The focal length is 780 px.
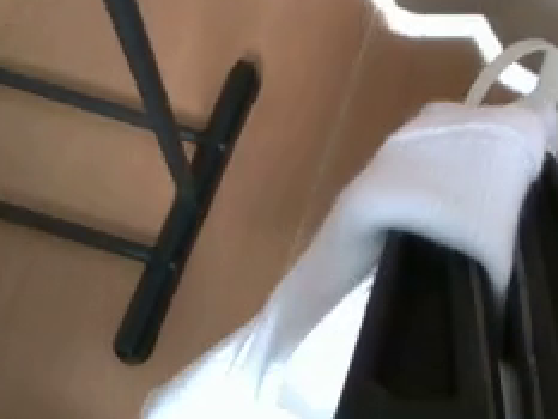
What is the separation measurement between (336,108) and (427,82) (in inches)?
5.37

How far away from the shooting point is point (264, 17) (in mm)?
1117

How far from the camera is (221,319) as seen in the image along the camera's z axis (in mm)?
972

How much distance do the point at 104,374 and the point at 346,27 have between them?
1.843 feet

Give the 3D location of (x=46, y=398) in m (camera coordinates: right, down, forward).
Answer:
(-0.257, 0.215, 0.949)

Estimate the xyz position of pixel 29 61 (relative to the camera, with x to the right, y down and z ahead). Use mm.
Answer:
(-322, -197, 1096)

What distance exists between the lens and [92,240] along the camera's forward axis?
99.6 cm

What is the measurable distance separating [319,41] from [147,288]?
417 millimetres

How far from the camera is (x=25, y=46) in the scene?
3.621ft

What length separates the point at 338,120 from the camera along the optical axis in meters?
1.061

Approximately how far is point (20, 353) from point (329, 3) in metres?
0.612

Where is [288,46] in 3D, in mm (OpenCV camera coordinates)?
(17, -228, 1099)

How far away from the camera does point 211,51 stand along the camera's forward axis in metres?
1.099

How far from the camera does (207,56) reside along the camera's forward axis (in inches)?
43.15

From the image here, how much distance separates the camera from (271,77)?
108.3 cm

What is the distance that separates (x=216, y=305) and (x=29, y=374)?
0.221 metres

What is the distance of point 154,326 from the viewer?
3.130 feet

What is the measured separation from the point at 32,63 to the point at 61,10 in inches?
3.43
